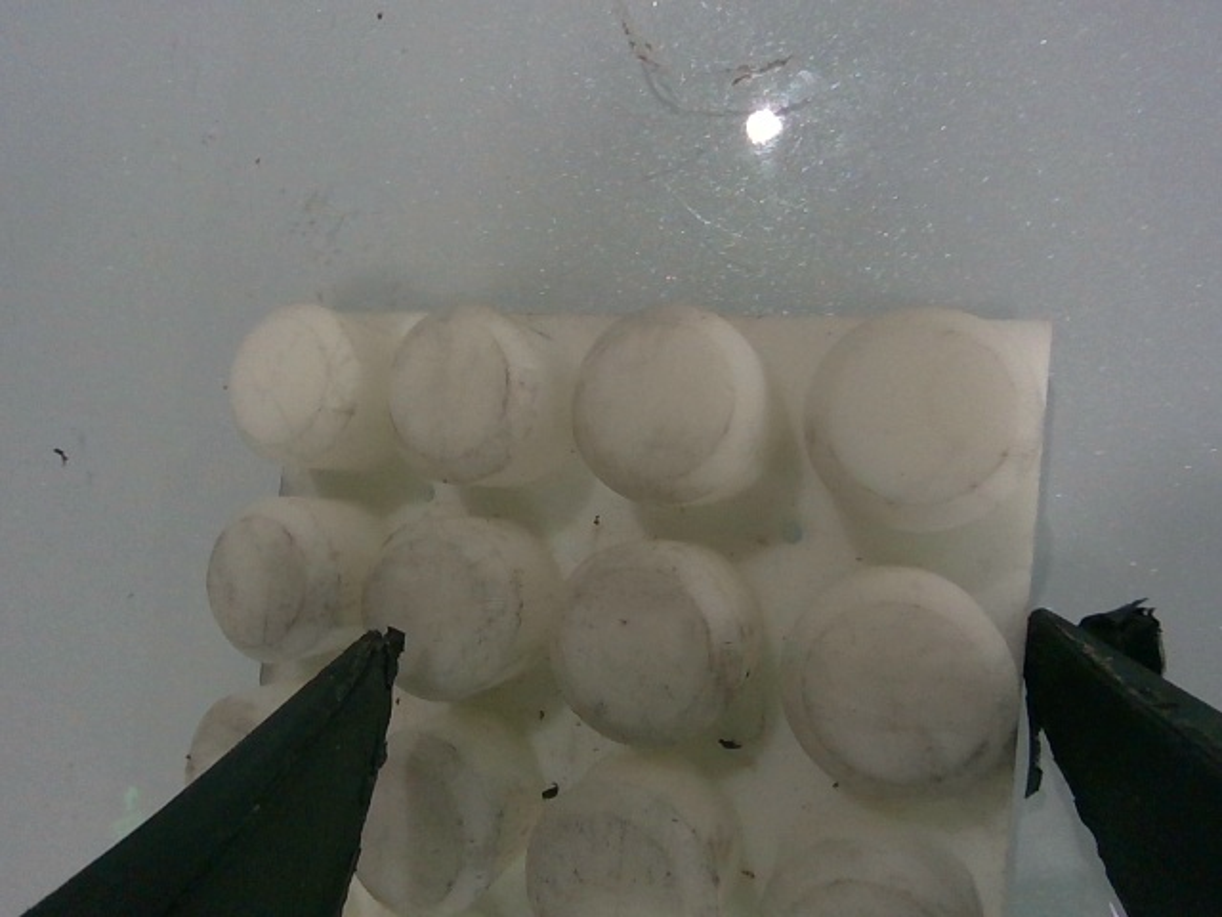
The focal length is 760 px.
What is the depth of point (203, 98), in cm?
17.5
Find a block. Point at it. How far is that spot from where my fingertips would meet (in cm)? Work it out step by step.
Where the fingertips would meet: at (671, 638), depth ≈ 10.0 cm
Block: at (697, 562), depth ≈ 9.6 cm
Ahead = object depth − fingertip depth = 9.6 − 10.0 = -0.4 cm
Right of the fingertips ≈ 0.3 cm
Down from the fingertips ≈ -1.1 cm
Total distance = √(ahead² + right² + down²) = √((-0.4)² + 0.3² + (-1.1)²) = 1.2 cm
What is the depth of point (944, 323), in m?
0.087
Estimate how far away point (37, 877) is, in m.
0.187
